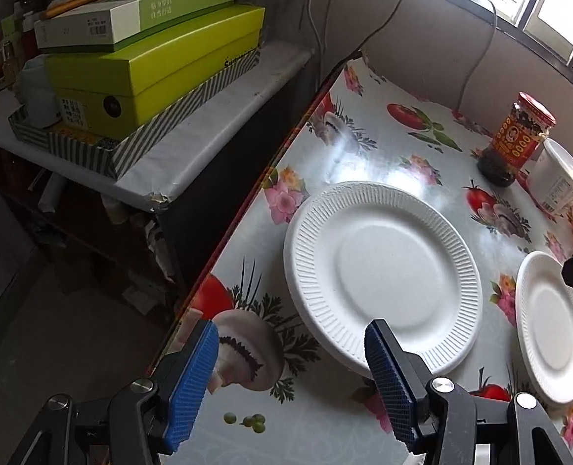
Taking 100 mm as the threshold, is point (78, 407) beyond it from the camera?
no
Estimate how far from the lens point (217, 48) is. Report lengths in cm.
31.3 cm
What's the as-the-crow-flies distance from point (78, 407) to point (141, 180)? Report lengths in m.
0.235 m
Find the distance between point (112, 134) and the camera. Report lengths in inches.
10.6 in
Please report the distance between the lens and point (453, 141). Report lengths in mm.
403 mm
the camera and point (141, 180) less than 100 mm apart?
no
